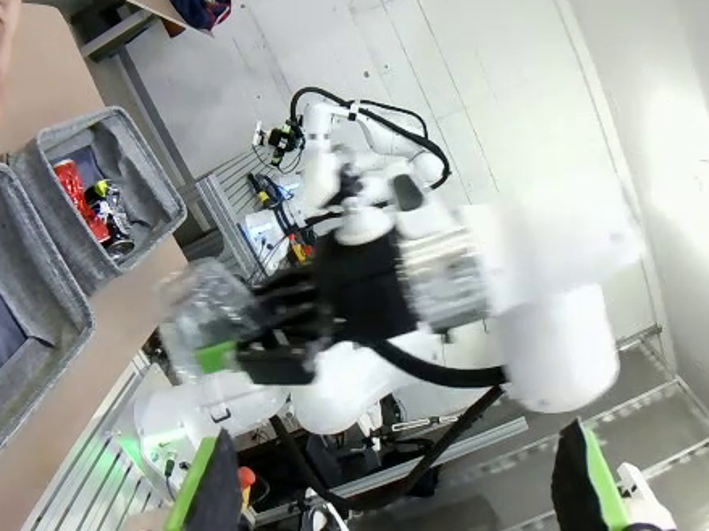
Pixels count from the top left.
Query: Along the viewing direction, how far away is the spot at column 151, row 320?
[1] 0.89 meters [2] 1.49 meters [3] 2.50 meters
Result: [1] 0.89 meters
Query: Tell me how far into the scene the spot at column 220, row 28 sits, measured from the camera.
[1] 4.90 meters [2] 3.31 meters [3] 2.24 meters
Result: [2] 3.31 meters
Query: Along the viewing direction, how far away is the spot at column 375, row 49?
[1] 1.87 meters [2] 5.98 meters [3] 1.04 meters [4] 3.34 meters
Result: [4] 3.34 meters
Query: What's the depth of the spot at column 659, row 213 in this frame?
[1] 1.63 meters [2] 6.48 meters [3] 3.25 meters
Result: [3] 3.25 meters
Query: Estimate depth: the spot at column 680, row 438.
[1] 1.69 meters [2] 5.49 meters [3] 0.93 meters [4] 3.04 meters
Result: [4] 3.04 meters
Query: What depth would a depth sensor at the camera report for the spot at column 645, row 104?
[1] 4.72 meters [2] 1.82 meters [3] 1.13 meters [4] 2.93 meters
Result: [4] 2.93 meters
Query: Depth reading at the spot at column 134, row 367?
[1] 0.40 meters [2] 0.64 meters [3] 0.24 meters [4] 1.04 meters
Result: [4] 1.04 meters
